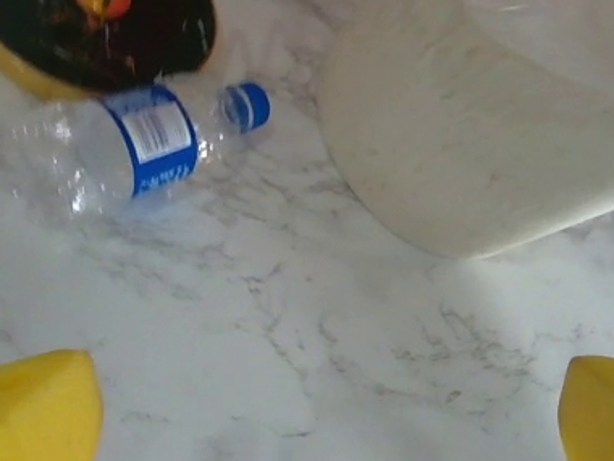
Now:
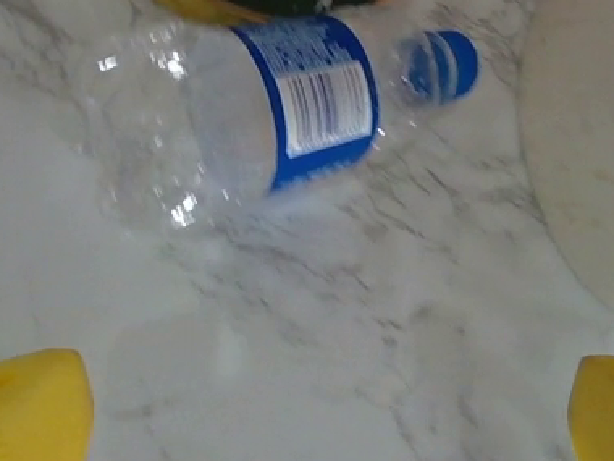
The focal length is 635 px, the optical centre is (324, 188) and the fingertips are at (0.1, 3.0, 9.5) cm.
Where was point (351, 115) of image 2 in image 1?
[177, 139]
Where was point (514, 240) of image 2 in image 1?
[339, 215]
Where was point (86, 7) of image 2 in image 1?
[3, 112]
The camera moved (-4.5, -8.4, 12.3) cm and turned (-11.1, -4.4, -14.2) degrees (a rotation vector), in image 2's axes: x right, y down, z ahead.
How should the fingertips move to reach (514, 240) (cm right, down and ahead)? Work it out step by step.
Same point in image 1: (339, 215)
Lens distortion: small
Without the rotation = (339, 215) rotated by (11.1, 4.4, 14.2) degrees = (396, 101)
Disparity in y = 101 − 240 = -139 px
Pixels from centre = 101 − 188 = -87 px
Depth = (focal length × move down − pixels from centre × move ahead) / disparity = (635 × (-8.4) − (-87) × 12.3) / (-139) = (-5334 − (-1070.1)) / (-139) = -4263.9 / (-139) = 30.7 cm
Right of the camera = (x − centre x) × depth / focal length = (514 − 324) × 30.7 / 635 = 9.2 cm
Down from the camera = (y − centre y) × depth / focal length = (240 − 188) × 30.7 / 635 = 2.5 cm
From the fingertips = (right, down, depth) − fingertips = (9.2, 2.5, 30.7) − (0.1, 3.0, 9.5) = (9.1, -0.5, 21.2) cm
If I closed now, would that point be between the fingertips? no
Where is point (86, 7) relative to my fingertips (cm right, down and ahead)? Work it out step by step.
Same point in image 1: (3, 112)
Lens distortion: small
Without the rotation = (3, 112) rotated by (11.1, 4.4, 14.2) degrees = (90, -85)
Disparity in y = -85 − 7 = -92 px
Pixels from centre = -85 − 188 = -273 px
Depth = (focal length × move down − pixels from centre × move ahead) / disparity = (635 × (-8.4) − (-273) × 12.3) / (-92) = (-5334 − (-3357.9)) / (-92) = -1976.1 / (-92) = 21.5 cm
Right of the camera = (x − centre x) × depth / focal length = (86 − 324) × 21.5 / 635 = -8.1 cm
Down from the camera = (y − centre y) × depth / focal length = (7 − 188) × 21.5 / 635 = -6.1 cm
From the fingertips = (right, down, depth) − fingertips = (-8.1, -6.1, 21.5) − (0.1, 3.0, 9.5) = (-8.2, -9.1, 12.0) cm
If I closed now, would that point be between the fingertips? no
